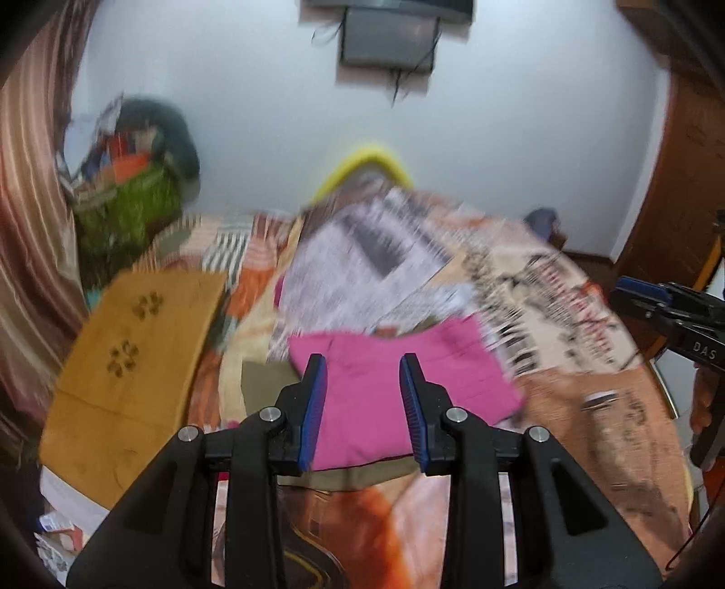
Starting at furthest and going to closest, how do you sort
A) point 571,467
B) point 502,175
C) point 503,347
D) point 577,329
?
point 502,175
point 577,329
point 503,347
point 571,467

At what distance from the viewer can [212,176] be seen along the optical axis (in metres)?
1.183

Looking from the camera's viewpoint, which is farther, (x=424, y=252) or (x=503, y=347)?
(x=424, y=252)

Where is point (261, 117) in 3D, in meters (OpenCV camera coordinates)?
(-0.471, -0.799, 1.034)

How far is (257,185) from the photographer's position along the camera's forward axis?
125.1cm

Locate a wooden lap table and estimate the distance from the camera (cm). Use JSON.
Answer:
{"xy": [132, 357], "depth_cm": 34.9}

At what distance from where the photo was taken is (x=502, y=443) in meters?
0.066

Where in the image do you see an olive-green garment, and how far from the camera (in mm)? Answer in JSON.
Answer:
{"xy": [263, 378], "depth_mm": 320}

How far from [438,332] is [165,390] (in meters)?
0.418

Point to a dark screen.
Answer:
(389, 41)

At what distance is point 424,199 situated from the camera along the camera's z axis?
611 millimetres

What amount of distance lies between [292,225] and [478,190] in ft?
3.581

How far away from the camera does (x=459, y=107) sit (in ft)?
3.454

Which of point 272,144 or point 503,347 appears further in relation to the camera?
point 272,144

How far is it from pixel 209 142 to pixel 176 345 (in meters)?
1.148

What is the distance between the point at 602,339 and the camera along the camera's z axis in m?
0.389

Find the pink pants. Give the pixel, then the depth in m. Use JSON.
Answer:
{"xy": [366, 393], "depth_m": 0.299}

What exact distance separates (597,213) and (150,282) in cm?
243.7

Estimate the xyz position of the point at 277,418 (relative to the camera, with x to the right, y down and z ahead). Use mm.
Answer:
(-26, 38, 74)

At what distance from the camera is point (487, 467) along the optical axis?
55 mm

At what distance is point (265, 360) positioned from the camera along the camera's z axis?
0.378m
